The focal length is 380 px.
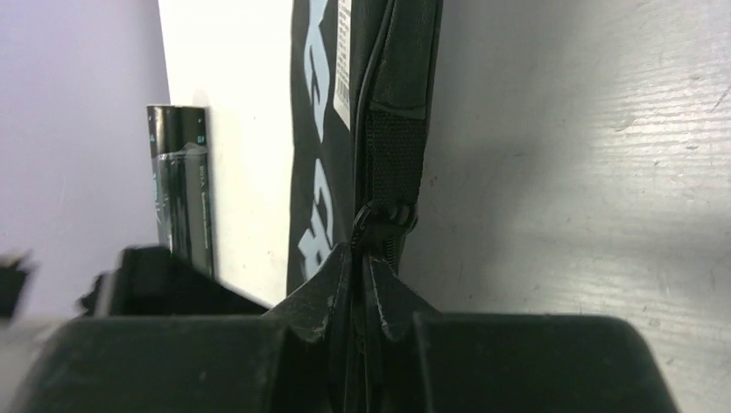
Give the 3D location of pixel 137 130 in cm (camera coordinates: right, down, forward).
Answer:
(-36.3, -12.1, 59.9)

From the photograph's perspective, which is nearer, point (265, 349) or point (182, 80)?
point (265, 349)

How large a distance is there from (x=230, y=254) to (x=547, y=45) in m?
0.43

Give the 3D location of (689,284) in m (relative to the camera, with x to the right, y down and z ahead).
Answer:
(0.125, 0.030, 0.145)

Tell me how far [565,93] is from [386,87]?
0.291ft

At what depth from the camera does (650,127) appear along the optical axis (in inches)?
5.85

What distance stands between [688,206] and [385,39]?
0.13m

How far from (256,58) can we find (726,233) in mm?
377

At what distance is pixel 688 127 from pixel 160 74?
2.238 ft

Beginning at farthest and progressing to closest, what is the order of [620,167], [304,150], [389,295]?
[304,150] → [620,167] → [389,295]

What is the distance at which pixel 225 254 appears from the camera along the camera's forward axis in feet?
1.64

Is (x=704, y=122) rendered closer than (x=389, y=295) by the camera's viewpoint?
No

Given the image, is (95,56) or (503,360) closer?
(503,360)

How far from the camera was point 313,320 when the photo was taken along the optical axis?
0.08 meters

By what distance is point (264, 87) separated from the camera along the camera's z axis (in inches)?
14.69

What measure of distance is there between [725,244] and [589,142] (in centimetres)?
6.0

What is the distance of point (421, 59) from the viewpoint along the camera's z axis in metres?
0.14

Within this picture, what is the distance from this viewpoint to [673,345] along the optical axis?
0.496 feet

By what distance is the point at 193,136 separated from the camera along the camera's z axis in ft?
1.57

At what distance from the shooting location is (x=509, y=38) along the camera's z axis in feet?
0.61

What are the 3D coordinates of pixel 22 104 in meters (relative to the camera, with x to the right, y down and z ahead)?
(-0.461, -0.137, 0.502)

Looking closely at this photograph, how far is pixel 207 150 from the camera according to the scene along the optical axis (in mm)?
500

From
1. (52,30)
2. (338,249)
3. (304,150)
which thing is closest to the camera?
(338,249)
